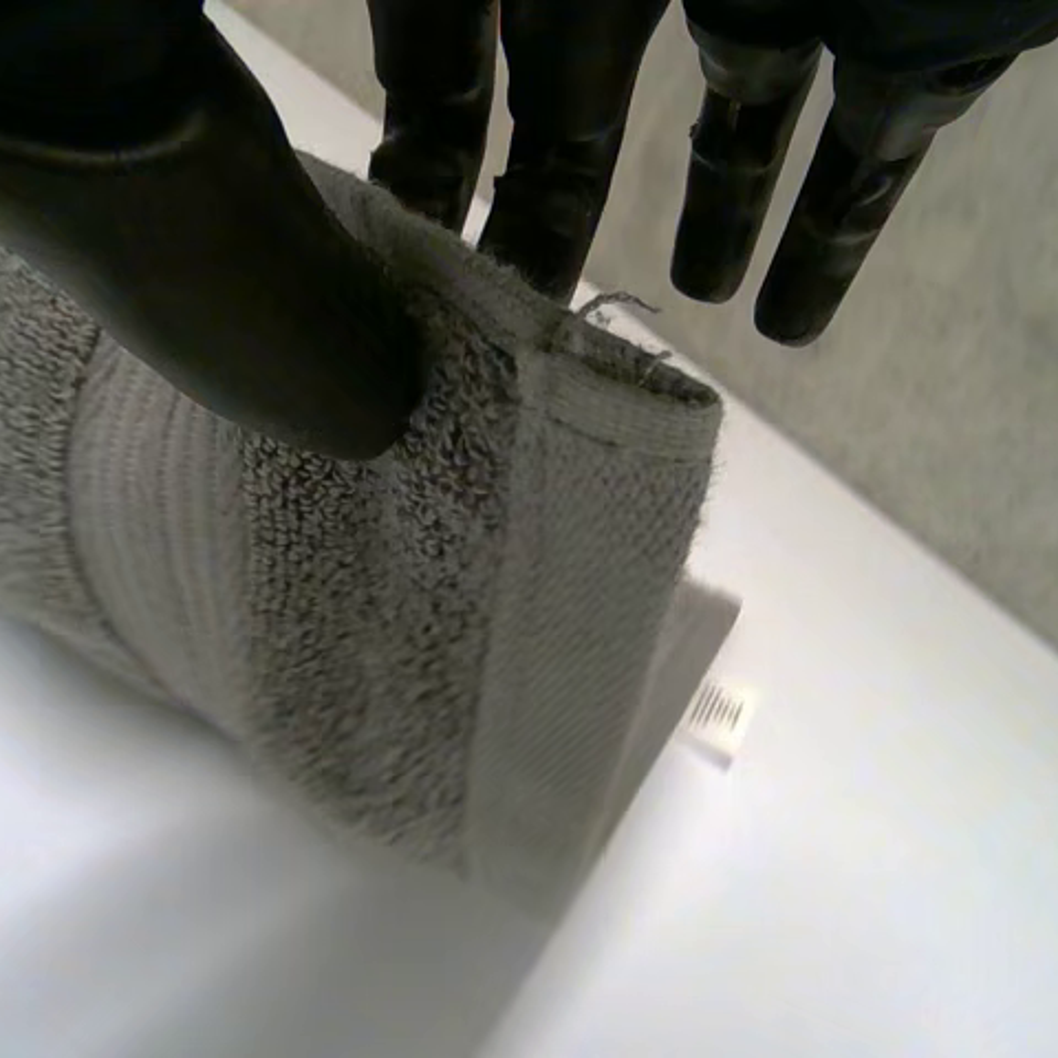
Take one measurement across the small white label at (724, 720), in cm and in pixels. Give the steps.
True size: about 2.5 cm
Endpoints: (691, 704), (746, 731)
Size in pixels = sqrt((746 - 691)^2 + (731 - 704)^2) = 61 px
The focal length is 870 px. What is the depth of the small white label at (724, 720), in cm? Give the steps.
Depth = focal length * true size / size in pixels = 870 * 2.5 / 61 = 35.7 cm
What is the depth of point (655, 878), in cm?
26.8
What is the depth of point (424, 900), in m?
0.23
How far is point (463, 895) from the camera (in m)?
0.23
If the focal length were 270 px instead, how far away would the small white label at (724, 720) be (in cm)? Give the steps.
Depth = focal length * true size / size in pixels = 270 * 2.5 / 61 = 11.1 cm
